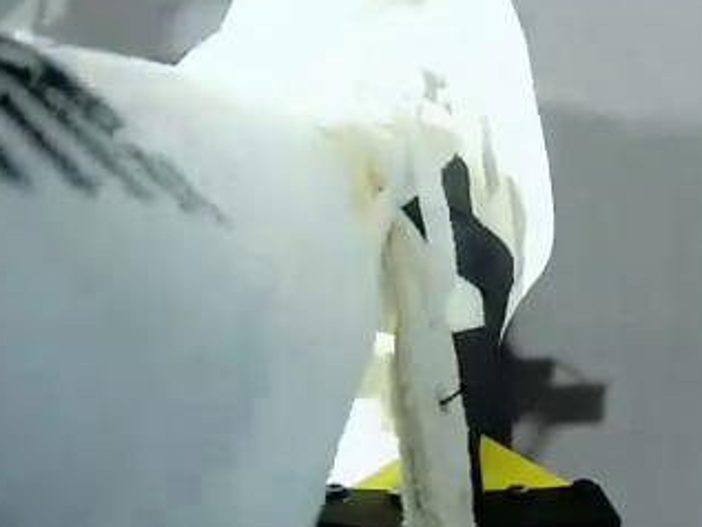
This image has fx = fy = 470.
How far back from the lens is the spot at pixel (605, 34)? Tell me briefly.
Depth: 15 cm.
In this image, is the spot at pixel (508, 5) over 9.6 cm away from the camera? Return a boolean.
true
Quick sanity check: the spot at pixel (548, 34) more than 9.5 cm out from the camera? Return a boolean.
true
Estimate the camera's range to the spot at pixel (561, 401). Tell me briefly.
Somewhere near 16 cm.
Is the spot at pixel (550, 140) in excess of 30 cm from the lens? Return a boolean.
false
